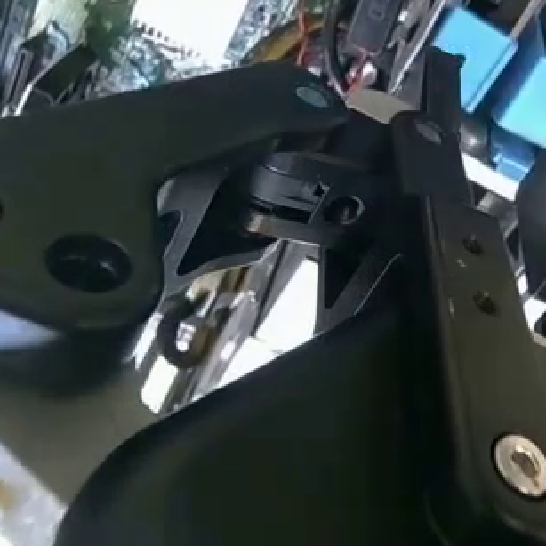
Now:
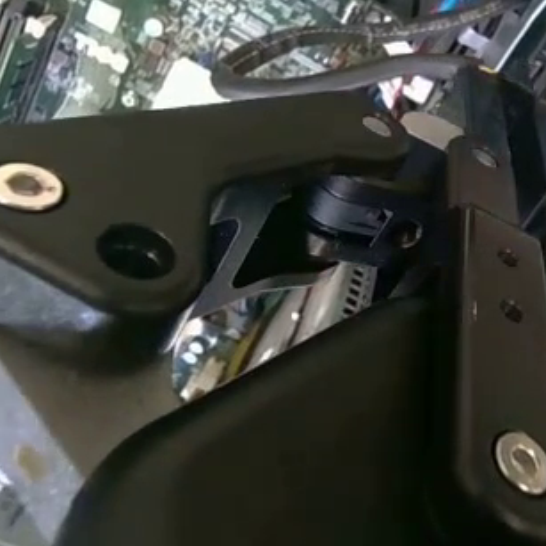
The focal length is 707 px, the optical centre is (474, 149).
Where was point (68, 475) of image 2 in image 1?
on the gripper
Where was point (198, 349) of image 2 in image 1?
hidden
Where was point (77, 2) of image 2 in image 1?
out of view
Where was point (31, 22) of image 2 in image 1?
out of view
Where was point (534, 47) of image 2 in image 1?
out of view
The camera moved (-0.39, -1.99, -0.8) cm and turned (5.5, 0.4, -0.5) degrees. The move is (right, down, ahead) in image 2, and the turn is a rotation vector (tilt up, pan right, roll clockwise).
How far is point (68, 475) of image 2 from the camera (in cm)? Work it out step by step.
Same point in image 1: it moves with the camera, so can't triangulate
Estimated depth ~ 6.0 cm
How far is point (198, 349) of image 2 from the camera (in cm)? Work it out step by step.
Same point in image 1: hidden, so can't triangulate
Estimated depth ~ 40.3 cm
